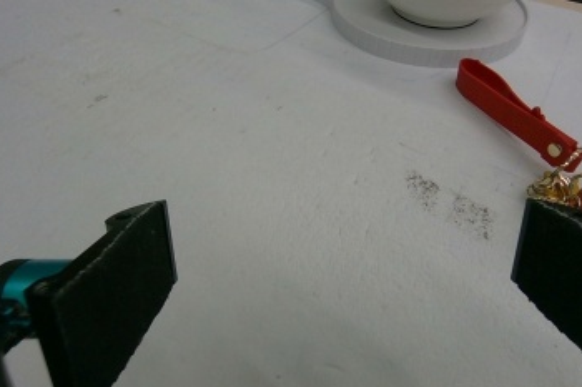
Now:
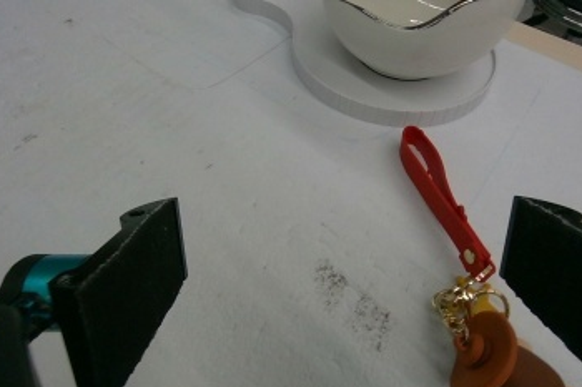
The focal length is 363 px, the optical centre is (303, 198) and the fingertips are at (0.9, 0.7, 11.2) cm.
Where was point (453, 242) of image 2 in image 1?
[531, 146]
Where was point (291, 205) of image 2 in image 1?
[367, 131]
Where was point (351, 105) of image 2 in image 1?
[403, 49]
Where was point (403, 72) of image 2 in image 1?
[444, 16]
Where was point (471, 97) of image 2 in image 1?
[513, 35]
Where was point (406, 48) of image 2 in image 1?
out of view
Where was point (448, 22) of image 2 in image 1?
out of view
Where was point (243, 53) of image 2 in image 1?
[287, 23]
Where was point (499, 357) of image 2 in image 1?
out of view
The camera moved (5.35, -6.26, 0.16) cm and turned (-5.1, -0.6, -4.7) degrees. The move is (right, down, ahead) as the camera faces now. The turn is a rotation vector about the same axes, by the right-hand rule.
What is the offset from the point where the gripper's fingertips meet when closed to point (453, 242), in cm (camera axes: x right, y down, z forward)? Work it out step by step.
In image 1: (531, 146)
Lens distortion: small
With the camera's turn undone = (531, 146) rotated by (5.1, 0.6, 4.7) degrees = (545, 132)
Disparity in y = 132 - 242 = -110 px
Pixels from centre = 132 - 198 = -66 px
Depth = (focal length * move down - pixels from centre * move ahead) / disparity = (363 * (-6.26) - (-66) * 0.16) / (-110) = (-2272.38 - (-10.56)) / (-110) = -2261.82 / (-110) = 20.6 cm
Right of the camera = (x - centre x) * depth / focal length = (453 - 303) * 20.6 / 363 = 8.5 cm
Down from the camera = (y - centre y) * depth / focal length = (242 - 198) * 20.6 / 363 = 2.5 cm
Offset = (right, down, depth) - fingertips = (8.5, 2.5, 20.6) - (0.9, 0.7, 11.2) = (7.6, 1.8, 9.4) cm
Between the fingers? no
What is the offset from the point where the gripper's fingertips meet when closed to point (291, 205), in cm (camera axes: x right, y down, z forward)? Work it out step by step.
In image 1: (367, 131)
Lens distortion: small
With the camera's turn undone = (367, 131) rotated by (5.1, 0.6, 4.7) degrees = (379, 103)
Disparity in y = 103 - 205 = -102 px
Pixels from centre = 103 - 198 = -95 px
Depth = (focal length * move down - pixels from centre * move ahead) / disparity = (363 * (-6.26) - (-95) * 0.16) / (-102) = (-2272.38 - (-15.2)) / (-102) = -2257.18 / (-102) = 22.1 cm
Right of the camera = (x - centre x) * depth / focal length = (291 - 303) * 22.1 / 363 = -0.7 cm
Down from the camera = (y - centre y) * depth / focal length = (205 - 198) * 22.1 / 363 = 0.4 cm
Offset = (right, down, depth) - fingertips = (-0.7, 0.4, 22.1) - (0.9, 0.7, 11.2) = (-1.6, -0.3, 10.9) cm
Between the fingers? no
